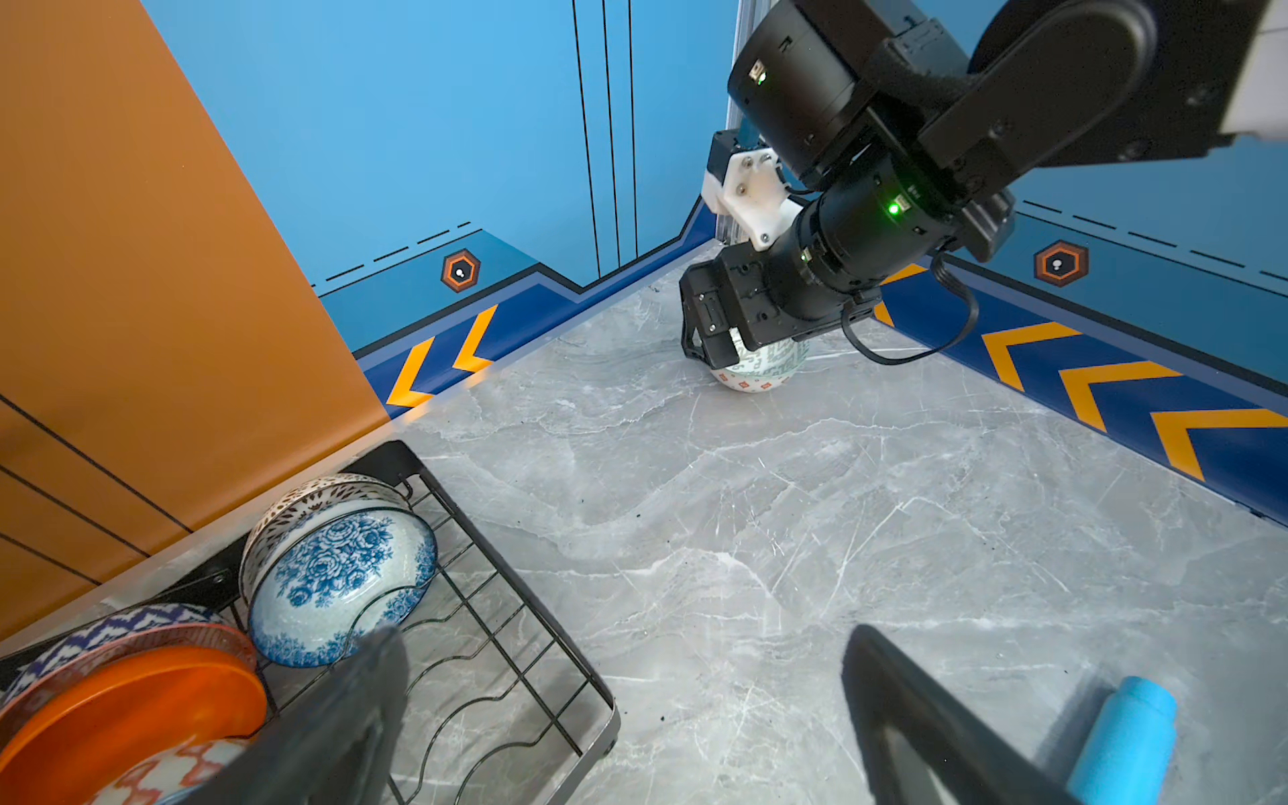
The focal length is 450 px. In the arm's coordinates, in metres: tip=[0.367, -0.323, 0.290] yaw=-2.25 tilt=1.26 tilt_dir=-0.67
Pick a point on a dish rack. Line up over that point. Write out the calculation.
Dish rack: at (512, 722)
Going straight down, the gripper lands: below the image
Offset right in the image: about -0.087 m
Offset up in the image: about 0.046 m
Image right, in the arm's axes = (cos(yaw), sin(yaw)) = (cos(-2.25), sin(-2.25)) = (-0.628, -0.778)
Image up, in the arm's axes = (-sin(yaw), cos(yaw)) = (0.778, -0.628)
Move = offset right * image right + offset up * image up = -0.087 * (-0.628, -0.778) + 0.046 * (0.778, -0.628) = (0.090, 0.039) m
Target = tip + move = (0.367, -0.323) + (0.090, 0.039) = (0.457, -0.284) m
Length of the move = sqrt(0.090^2 + 0.039^2) = 0.098 m
Already lined up (within 0.02 m)? 0.098 >= 0.02, so no
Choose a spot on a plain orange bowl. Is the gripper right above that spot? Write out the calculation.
Plain orange bowl: at (168, 697)
Going straight down, the gripper lands: below the image
Offset right in the image: about -0.273 m
Offset up in the image: about 0.045 m
Image right, in the arm's axes = (cos(yaw), sin(yaw)) = (cos(-2.25), sin(-2.25)) = (-0.628, -0.778)
Image up, in the arm's axes = (-sin(yaw), cos(yaw)) = (0.778, -0.628)
Move = offset right * image right + offset up * image up = -0.273 * (-0.628, -0.778) + 0.045 * (0.778, -0.628) = (0.206, 0.184) m
Target = tip + move = (0.367, -0.323) + (0.206, 0.184) = (0.573, -0.139) m
Length of the move = sqrt(0.206^2 + 0.184^2) = 0.276 m
Lined up (within 0.02 m)? 0.276 >= 0.02, so no
